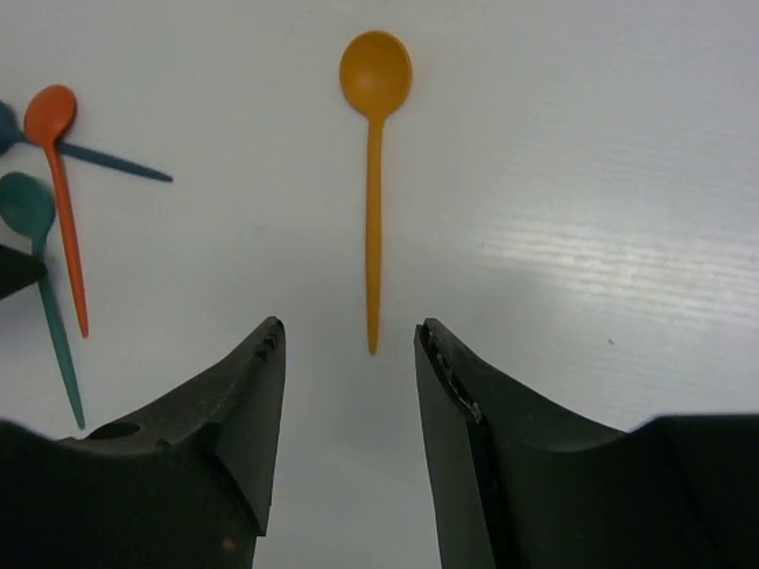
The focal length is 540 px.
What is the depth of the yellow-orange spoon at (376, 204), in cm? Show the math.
Actual size ≈ 17.5 cm
Edges: (376, 32), (376, 352)
Size in pixels = 352 − 32 = 320 px
Depth = focal length × actual size / size in pixels = 540 × 17.5 / 320 = 29.5 cm
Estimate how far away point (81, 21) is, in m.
0.367
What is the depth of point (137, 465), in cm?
4.7
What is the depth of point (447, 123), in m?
0.292
